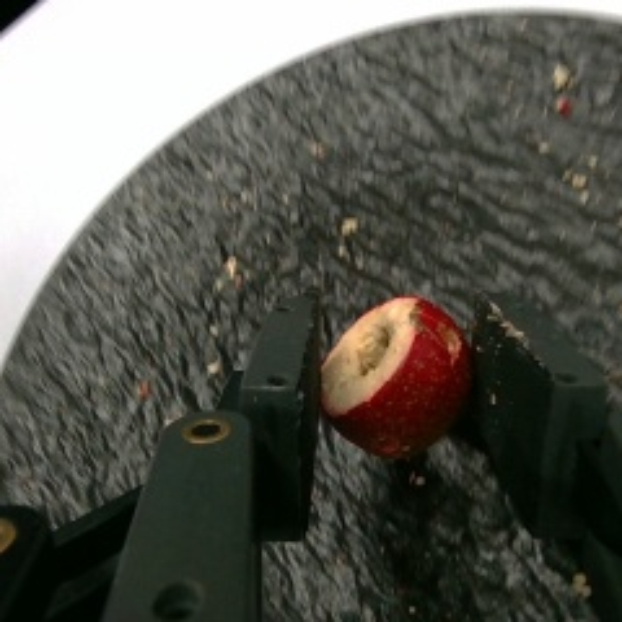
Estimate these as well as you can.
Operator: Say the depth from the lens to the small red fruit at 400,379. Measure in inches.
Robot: That's 3.5 in.
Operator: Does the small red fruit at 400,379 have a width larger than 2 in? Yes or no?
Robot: no
